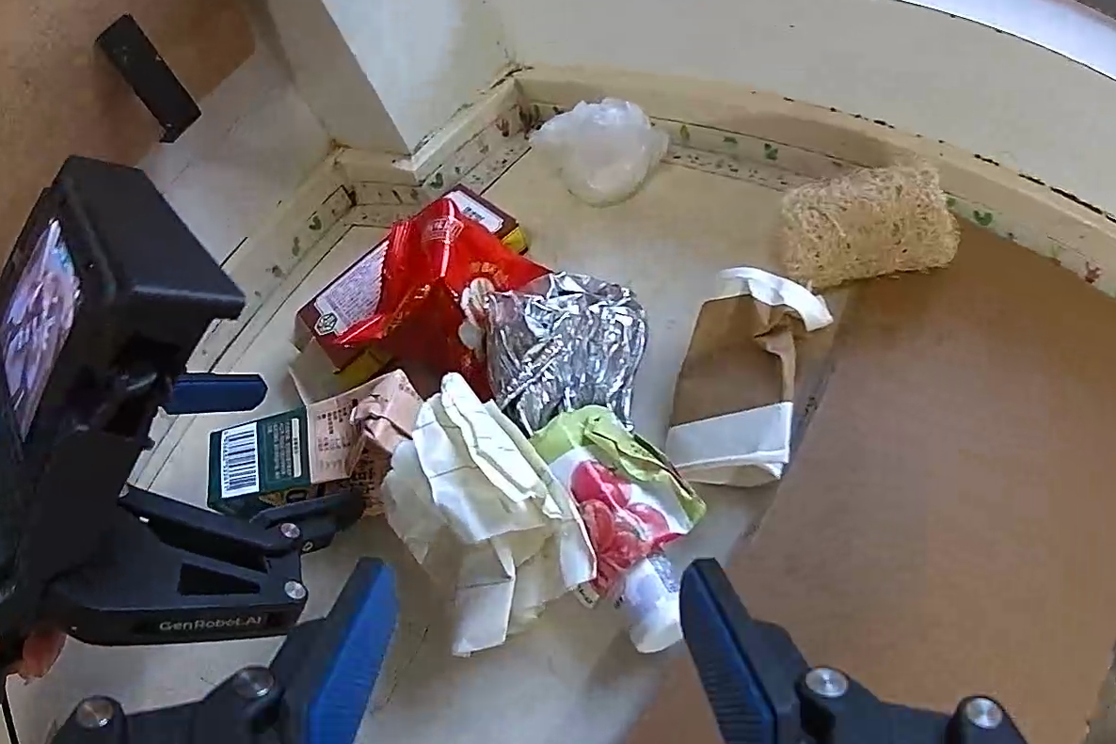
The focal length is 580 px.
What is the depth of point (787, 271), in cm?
21.8
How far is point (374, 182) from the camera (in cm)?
35.7
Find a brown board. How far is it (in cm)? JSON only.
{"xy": [946, 545], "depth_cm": 16.6}
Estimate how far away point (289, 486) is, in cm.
22.7
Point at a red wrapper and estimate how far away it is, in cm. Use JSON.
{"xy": [438, 252], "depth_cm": 24.1}
